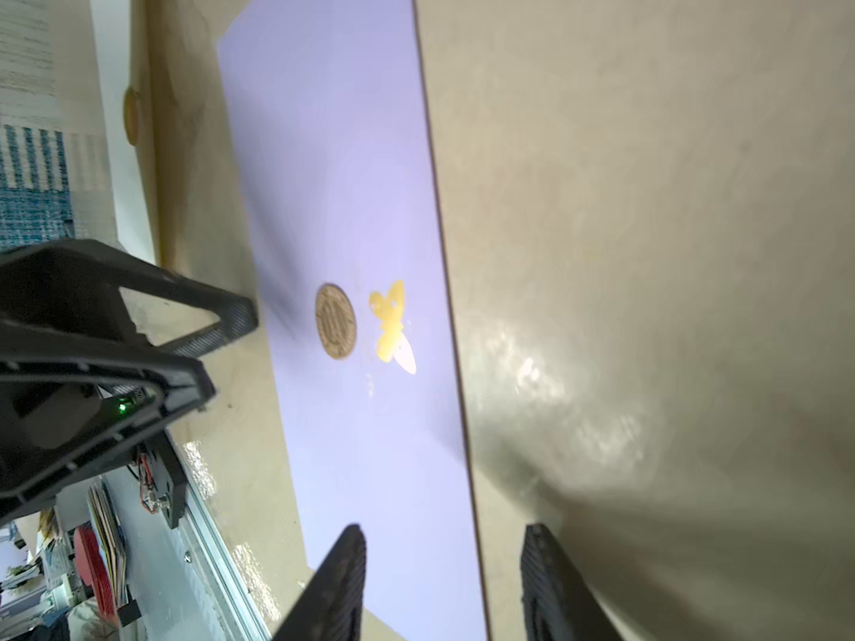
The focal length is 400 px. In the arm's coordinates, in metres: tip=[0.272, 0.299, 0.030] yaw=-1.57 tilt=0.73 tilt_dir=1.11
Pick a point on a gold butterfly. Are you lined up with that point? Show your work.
Gold butterfly: at (387, 305)
Where the gripper would land, going straight down: (490, 515)
Offset right in the image ≈ -0.038 m
Offset up in the image ≈ 0.052 m
Image right, in the arm's axes = (cos(yaw), sin(yaw)) = (cos(-1.57), sin(-1.57)) = (0.001, -1.000)
Image up, in the arm's axes = (-sin(yaw), cos(yaw)) = (1.000, 0.001)
Move = offset right × image right + offset up × image up = -0.038 × (0.001, -1.000) + 0.052 × (1.000, 0.001) = (0.052, 0.038) m
New position = tip + move = (0.272, 0.299) + (0.052, 0.038) = (0.324, 0.337) m
Length of the move = √(0.052² + 0.038²) = 0.064 m
Lined up (within 0.02 m)? 0.064 ≥ 0.02, so no
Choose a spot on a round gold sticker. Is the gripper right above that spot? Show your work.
Round gold sticker: at (332, 303)
Where the gripper would land, going straight down: (490, 515)
Offset right in the image ≈ -0.068 m
Offset up in the image ≈ 0.050 m
Image right, in the arm's axes = (cos(yaw), sin(yaw)) = (cos(-1.57), sin(-1.57)) = (0.001, -1.000)
Image up, in the arm's axes = (-sin(yaw), cos(yaw)) = (1.000, 0.001)
Move = offset right × image right + offset up × image up = -0.068 × (0.001, -1.000) + 0.050 × (1.000, 0.001) = (0.050, 0.068) m
New position = tip + move = (0.272, 0.299) + (0.050, 0.068) = (0.322, 0.367) m
Length of the move = √(0.050² + 0.068²) = 0.084 m
Lined up (within 0.02 m)? 0.084 ≥ 0.02, so no
